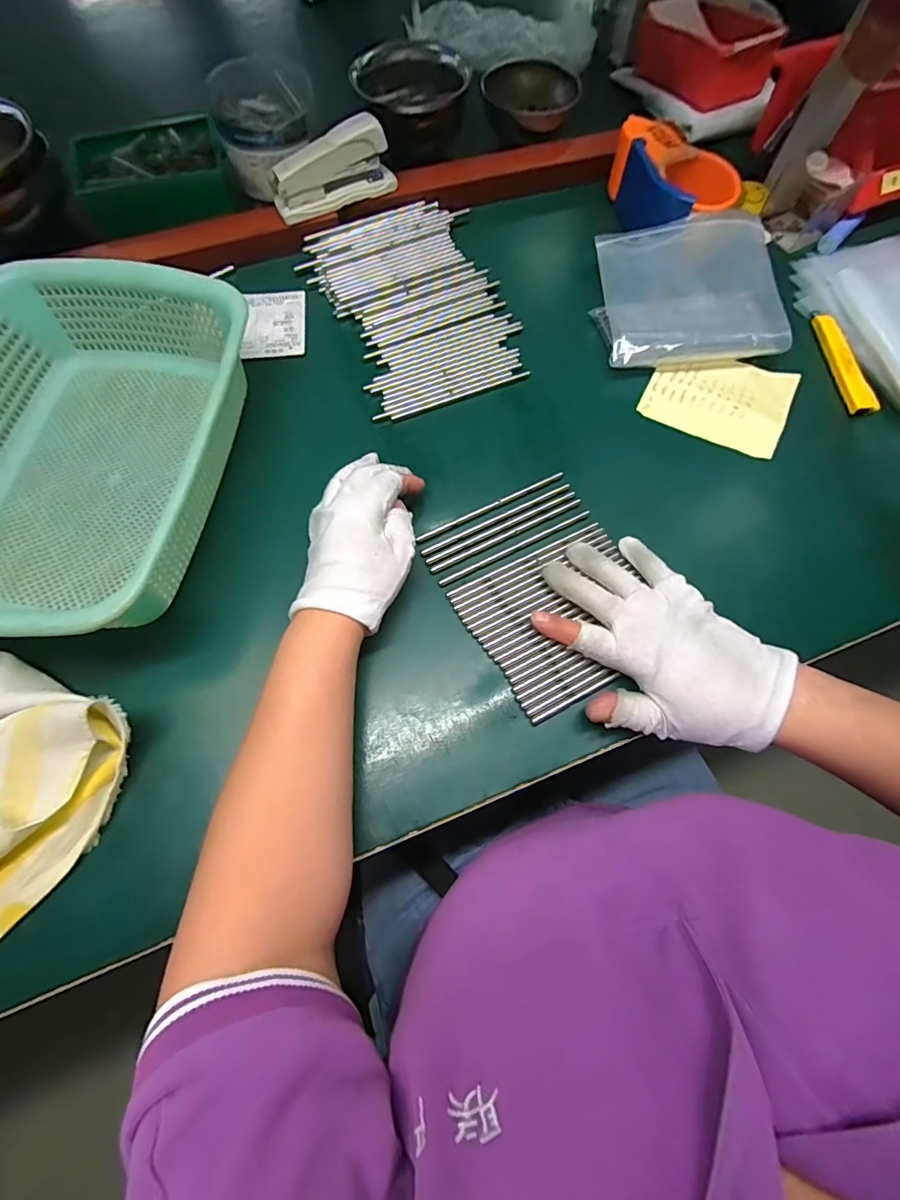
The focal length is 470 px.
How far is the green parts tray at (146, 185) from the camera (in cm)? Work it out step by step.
Edge pixels: (75, 196), (229, 165)
Physical size ≈ 15.9 cm
Size in pixels = √((229 − 75)² + (196 − 165)²) = 157 px
Depth = focal length × physical size ÷ size in pixels = 470 × 15.9 ÷ 157 = 47.6 cm
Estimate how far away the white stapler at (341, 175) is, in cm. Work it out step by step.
Edge pixels: (273, 188), (387, 148)
Physical size ≈ 11.9 cm
Size in pixels = √((387 − 273)² + (188 − 148)²) = 121 px
Depth = focal length × physical size ÷ size in pixels = 470 × 11.9 ÷ 121 = 46.2 cm
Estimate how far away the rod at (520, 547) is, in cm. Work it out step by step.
Edge pixels: (439, 584), (589, 513)
Physical size ≈ 13.0 cm
Size in pixels = √((589 − 439)² + (584 − 513)²) = 166 px
Depth = focal length × physical size ÷ size in pixels = 470 × 13.0 ÷ 166 = 36.8 cm
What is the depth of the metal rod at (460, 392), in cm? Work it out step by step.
Edge pixels: (373, 420), (526, 370)
Physical size ≈ 14.6 cm
Size in pixels = √((526 − 373)² + (420 − 370)²) = 161 px
Depth = focal length × physical size ÷ size in pixels = 470 × 14.6 ÷ 161 = 42.6 cm
